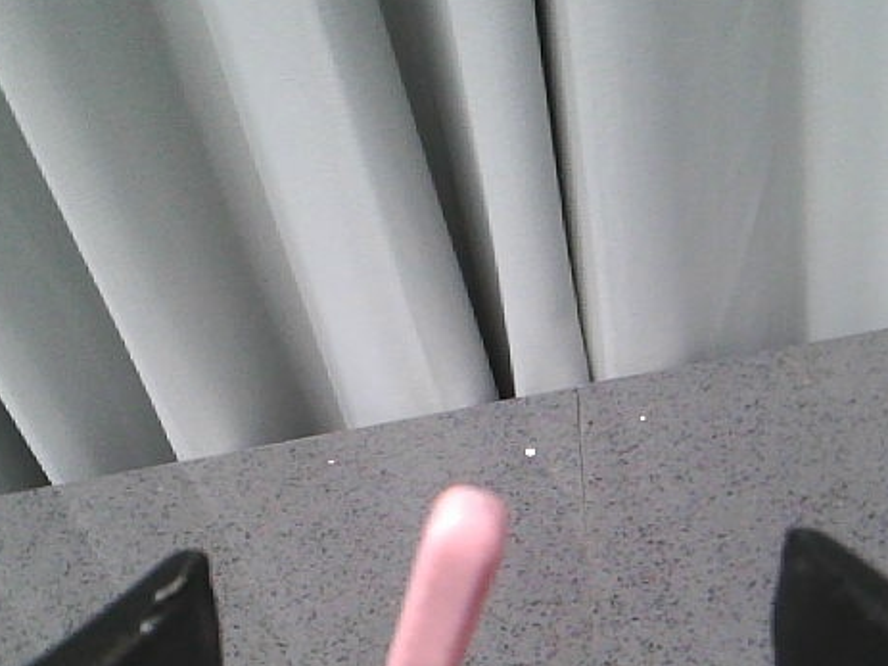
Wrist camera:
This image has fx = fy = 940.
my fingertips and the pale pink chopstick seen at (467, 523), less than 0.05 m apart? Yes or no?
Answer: Yes.
